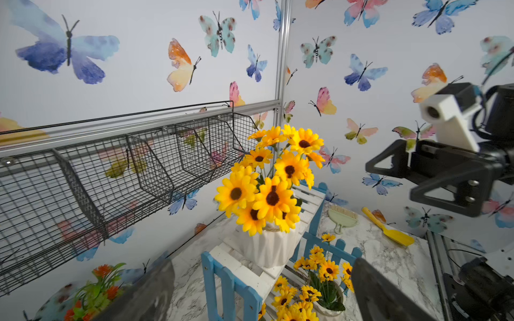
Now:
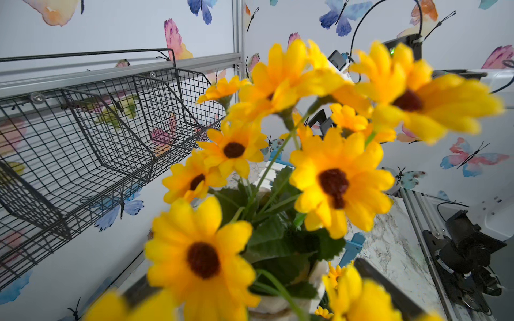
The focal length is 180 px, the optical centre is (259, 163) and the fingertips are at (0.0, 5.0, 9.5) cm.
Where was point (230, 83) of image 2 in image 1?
[261, 132]
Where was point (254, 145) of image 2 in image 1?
[265, 158]
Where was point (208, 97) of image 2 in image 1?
[252, 137]
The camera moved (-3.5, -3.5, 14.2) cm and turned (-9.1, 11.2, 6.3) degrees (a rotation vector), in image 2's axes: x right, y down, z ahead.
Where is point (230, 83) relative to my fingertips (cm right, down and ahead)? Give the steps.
Match in image 1: (261, 132)
Lens distortion: small, but non-square pixels can throw off triangulation
Depth ≈ 11.3 cm
Right of the camera ≈ -1.8 cm
Down from the camera ≈ -4.7 cm
From the fingertips = (right, down, depth) - fingertips = (-1.8, -4.7, 11.3) - (0.0, 5.0, 9.5) = (-1.8, -9.7, 1.8) cm
Is that point where the fingertips would close? no
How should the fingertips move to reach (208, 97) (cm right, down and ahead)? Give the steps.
Match in image 1: (252, 137)
Lens distortion: small
Without the rotation = (252, 137) rotated by (9.1, -11.2, -6.3) degrees = (210, 109)
Shift in y = 109 - 97 = 12 px
Pixels from centre = 109 - 163 = -54 px
Depth = (focal length × move down - pixels from centre × move ahead) / shift = (180 × (-3.5) - (-54) × 14.2) / 12 = (-630 - (-766.8)) / 12 = 136.8 / 12 = 11.4 cm
Right of the camera ≈ -3.2 cm
Down from the camera ≈ -3.9 cm
From the fingertips = (right, down, depth) - fingertips = (-3.2, -3.9, 11.4) - (0.0, 5.0, 9.5) = (-3.2, -8.9, 1.9) cm
Is that point where the fingertips would close? no
